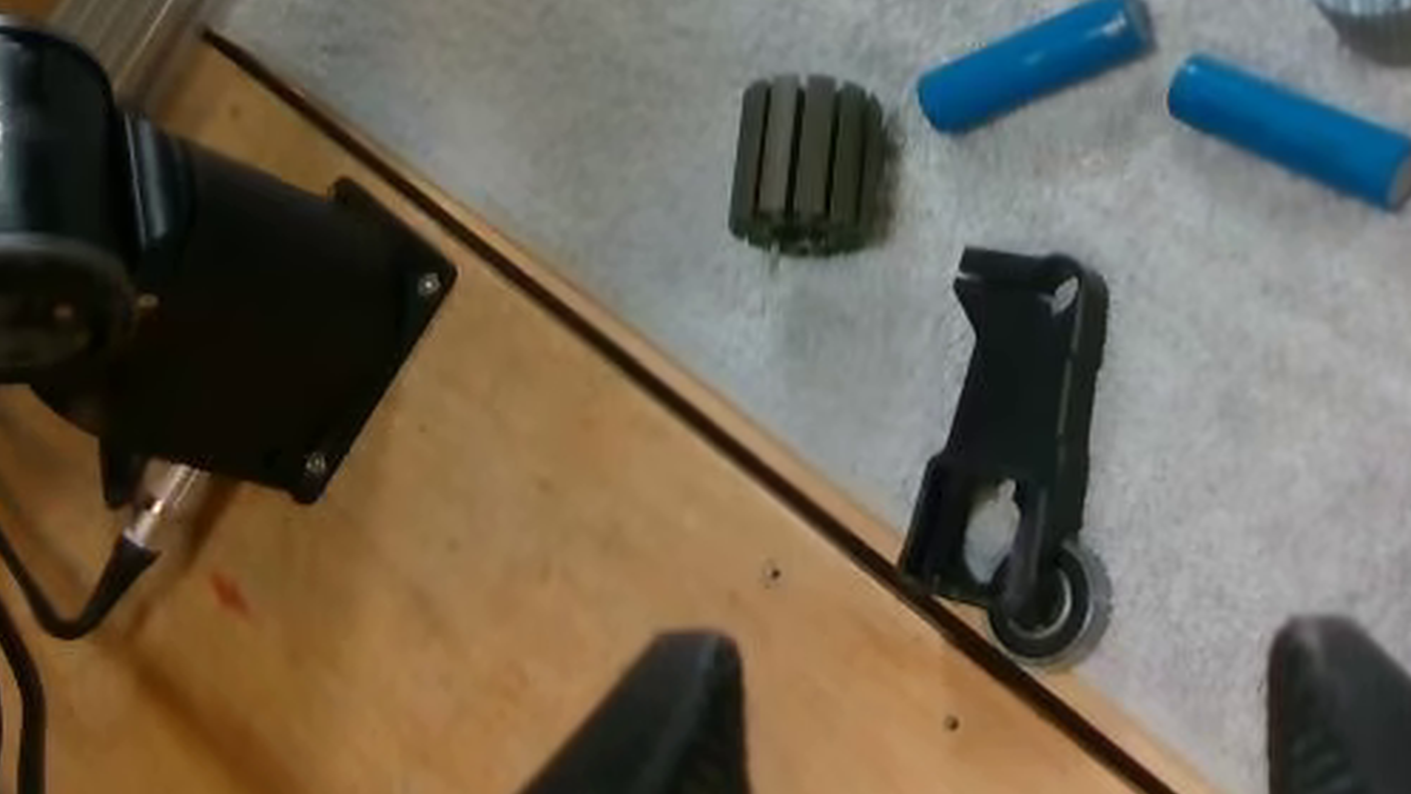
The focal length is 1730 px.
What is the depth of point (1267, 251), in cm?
42.8
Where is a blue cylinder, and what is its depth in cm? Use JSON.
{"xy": [1102, 32], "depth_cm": 45.7}
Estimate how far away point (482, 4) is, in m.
0.619
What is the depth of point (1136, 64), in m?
0.466
